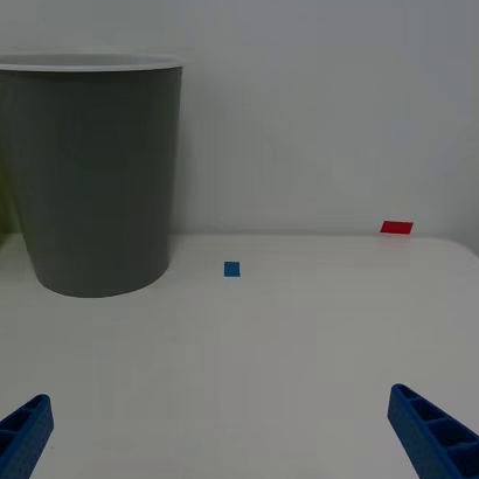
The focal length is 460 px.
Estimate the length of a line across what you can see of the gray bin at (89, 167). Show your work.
Actual span: about 27.8 cm
Opposite edges: (71, 294), (74, 55)
Span in the image = sqrt((74 - 71)^2 + (294 - 55)^2) = 239 px
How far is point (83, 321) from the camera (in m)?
0.452
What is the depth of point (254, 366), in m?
0.402
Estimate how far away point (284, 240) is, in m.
0.642
